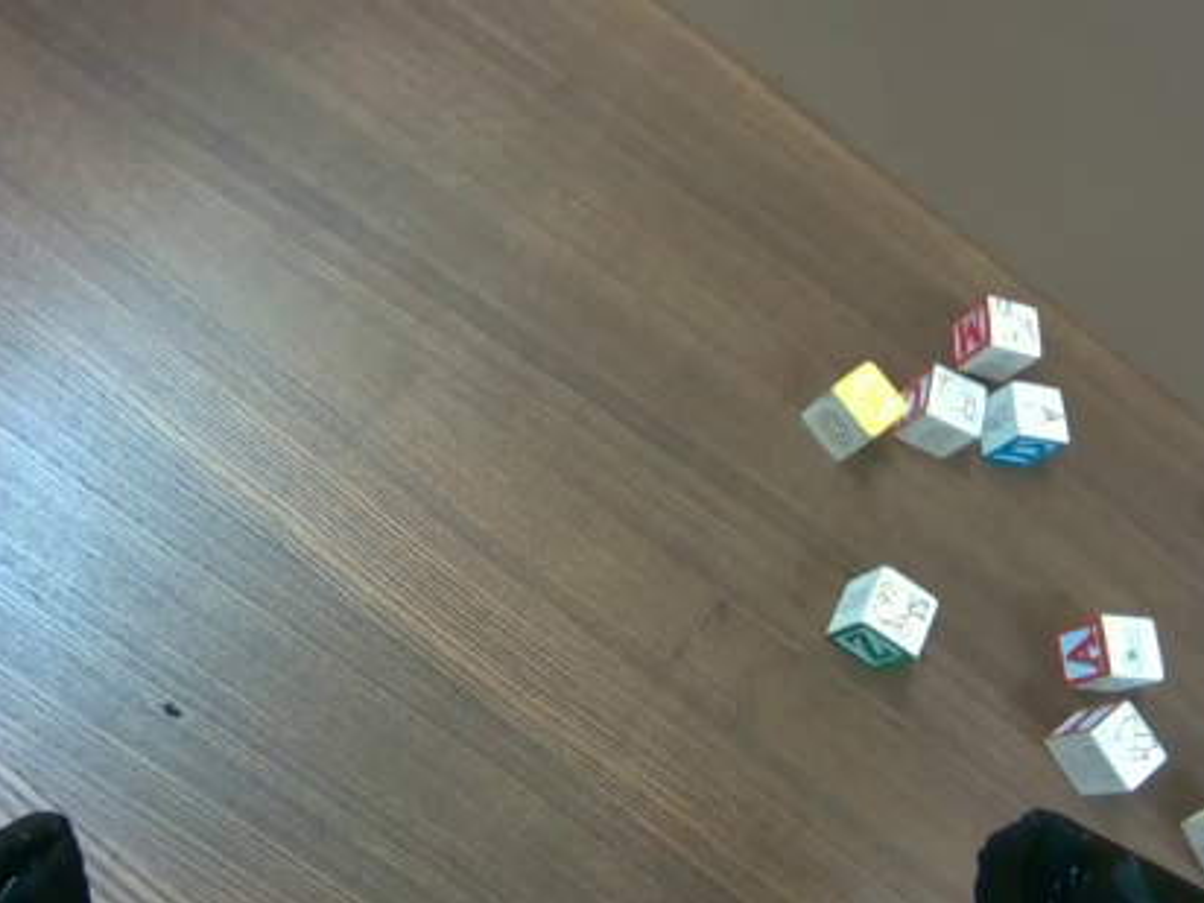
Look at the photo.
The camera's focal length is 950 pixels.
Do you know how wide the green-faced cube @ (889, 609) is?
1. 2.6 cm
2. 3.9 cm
2
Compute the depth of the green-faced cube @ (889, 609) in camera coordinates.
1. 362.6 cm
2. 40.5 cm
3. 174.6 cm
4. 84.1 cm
2
